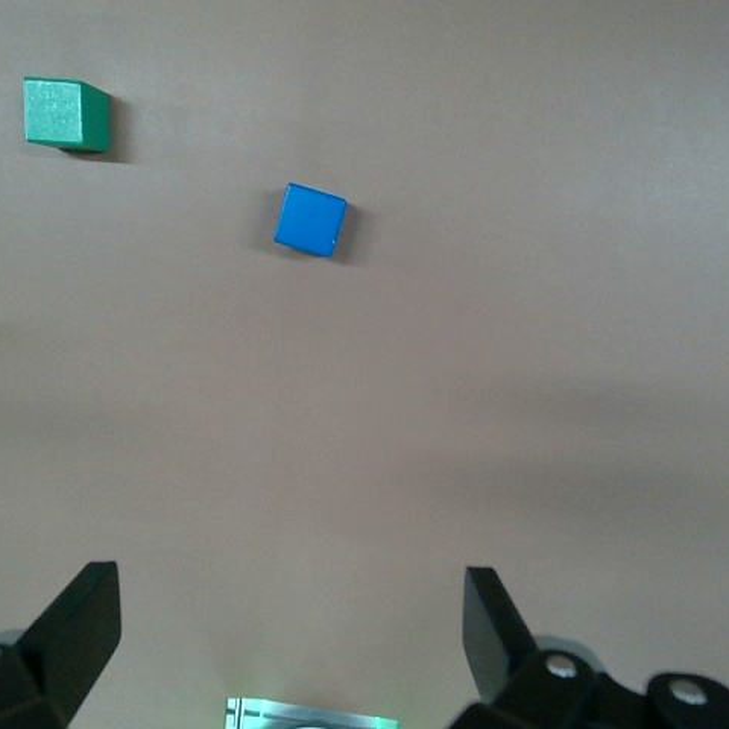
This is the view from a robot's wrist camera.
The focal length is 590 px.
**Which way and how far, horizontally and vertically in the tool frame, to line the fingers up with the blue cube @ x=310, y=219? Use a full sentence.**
It's 0.3 in to the left and 5.6 in up in the gripper's frame.

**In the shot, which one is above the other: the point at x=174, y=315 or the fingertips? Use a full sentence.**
In the shot, the point at x=174, y=315 is above the fingertips.

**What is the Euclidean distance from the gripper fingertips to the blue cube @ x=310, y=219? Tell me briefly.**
14.5 in, roughly.

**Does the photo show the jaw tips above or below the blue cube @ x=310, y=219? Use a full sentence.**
The jaw tips appear below the blue cube @ x=310, y=219 in the photo.

